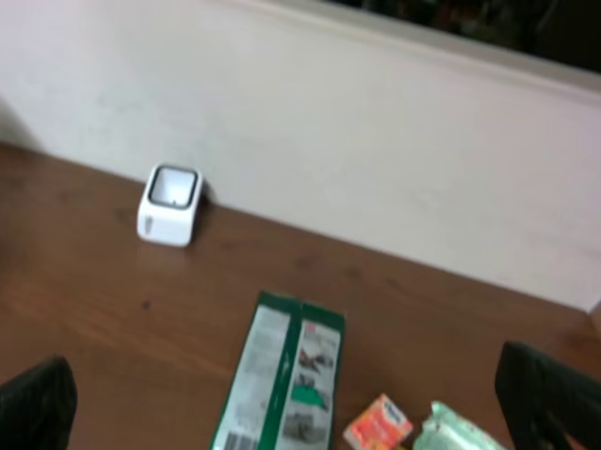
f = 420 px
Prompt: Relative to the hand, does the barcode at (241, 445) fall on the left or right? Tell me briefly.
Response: Hmm, left.

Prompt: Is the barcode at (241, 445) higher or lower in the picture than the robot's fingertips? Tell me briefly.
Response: In the picture, the barcode at (241, 445) appears lower than the robot's fingertips.

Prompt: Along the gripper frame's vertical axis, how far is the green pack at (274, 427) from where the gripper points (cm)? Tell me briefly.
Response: You'd move 34.5 cm down.

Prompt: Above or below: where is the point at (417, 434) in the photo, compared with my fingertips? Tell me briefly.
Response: The point at (417, 434) appears below the fingertips in the photo.

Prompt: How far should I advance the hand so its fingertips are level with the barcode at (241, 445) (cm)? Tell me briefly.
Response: About 25.6 cm along the axis.

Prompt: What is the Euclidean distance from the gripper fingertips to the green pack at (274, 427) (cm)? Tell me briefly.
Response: 44.5 cm in a straight line.

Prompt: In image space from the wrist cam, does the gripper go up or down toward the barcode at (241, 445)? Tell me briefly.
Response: Down, in its own frame.

